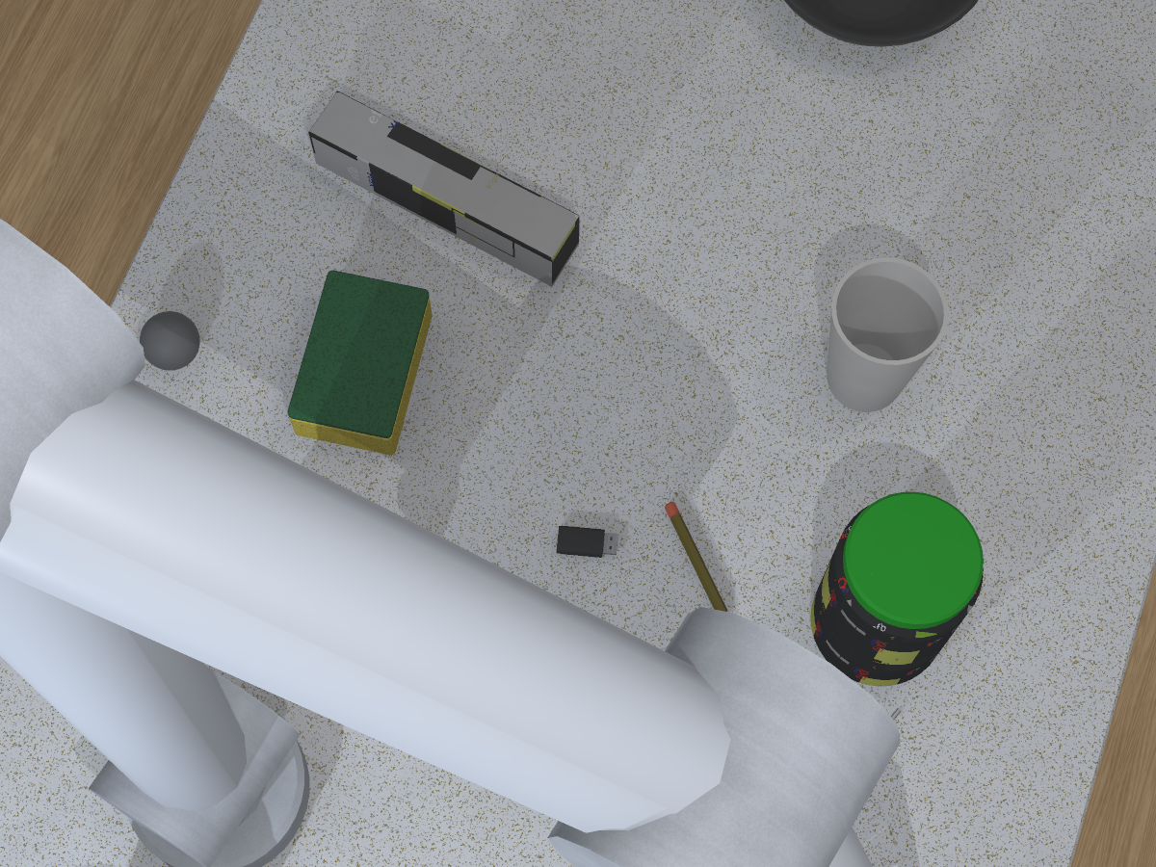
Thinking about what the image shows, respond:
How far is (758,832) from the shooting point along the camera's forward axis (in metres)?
0.630

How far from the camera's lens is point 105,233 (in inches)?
92.42

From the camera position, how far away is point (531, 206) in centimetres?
133.6

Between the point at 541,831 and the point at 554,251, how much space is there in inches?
14.99

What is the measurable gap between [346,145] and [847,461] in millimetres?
402

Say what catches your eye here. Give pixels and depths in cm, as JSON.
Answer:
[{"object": "pencil", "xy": [695, 557], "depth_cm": 129.3}, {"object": "sponge", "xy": [360, 362], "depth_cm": 130.4}]

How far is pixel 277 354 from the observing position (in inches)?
53.10

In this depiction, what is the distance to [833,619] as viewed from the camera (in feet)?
3.948

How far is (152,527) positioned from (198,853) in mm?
626

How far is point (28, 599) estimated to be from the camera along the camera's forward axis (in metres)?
0.629

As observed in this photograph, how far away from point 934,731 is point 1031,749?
6.2 cm

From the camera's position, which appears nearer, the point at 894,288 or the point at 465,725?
the point at 465,725

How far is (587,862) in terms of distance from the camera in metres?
0.662

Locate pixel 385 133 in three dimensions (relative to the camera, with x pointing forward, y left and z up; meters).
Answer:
(1.355, 0.132, 0.205)

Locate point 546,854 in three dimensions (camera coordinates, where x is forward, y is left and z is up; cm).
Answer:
(123.4, 2.0, -26.3)

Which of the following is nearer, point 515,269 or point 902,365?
point 902,365

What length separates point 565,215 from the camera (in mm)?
1334

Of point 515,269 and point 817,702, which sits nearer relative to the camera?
point 817,702
